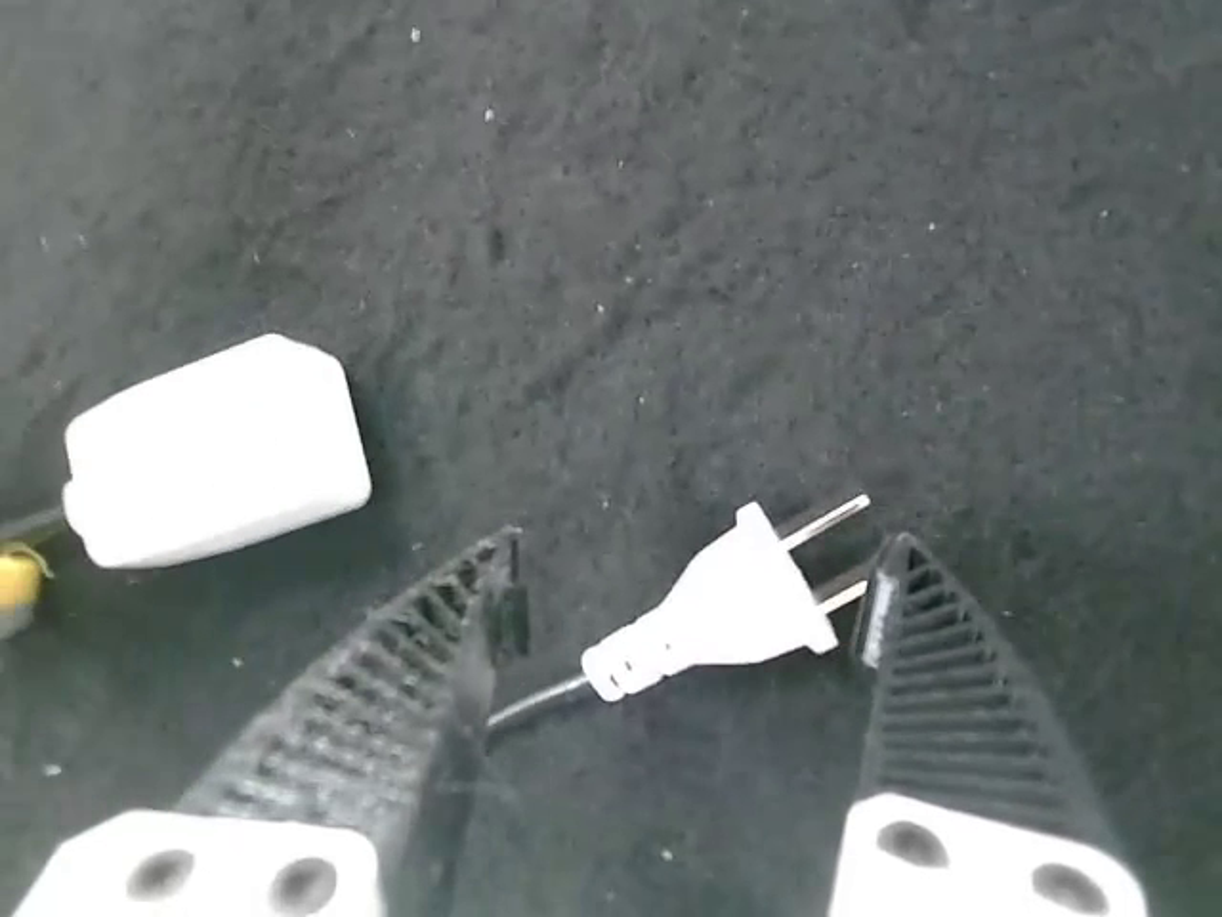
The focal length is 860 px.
[INFO] width (the white outlet socket): 34 mm.
[INFO] the white two-prong plug distance from lens: 138 mm.
[INFO] the white outlet socket max extent: 55 mm.
